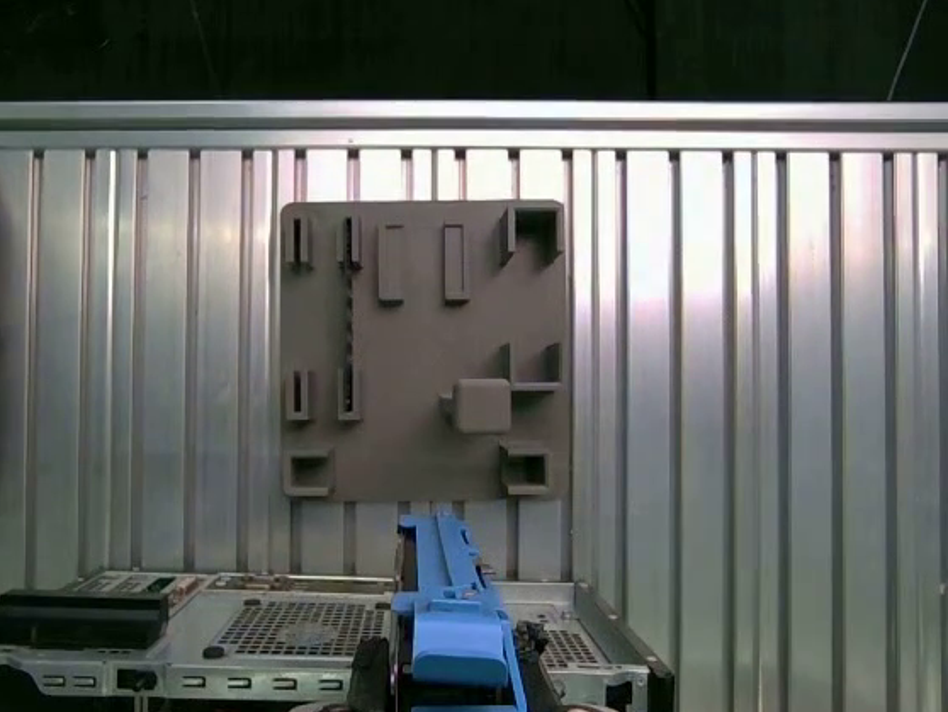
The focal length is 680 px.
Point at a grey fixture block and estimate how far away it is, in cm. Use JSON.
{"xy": [425, 315], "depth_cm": 48.0}
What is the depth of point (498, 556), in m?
0.488
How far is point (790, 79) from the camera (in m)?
1.263
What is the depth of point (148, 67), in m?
1.305
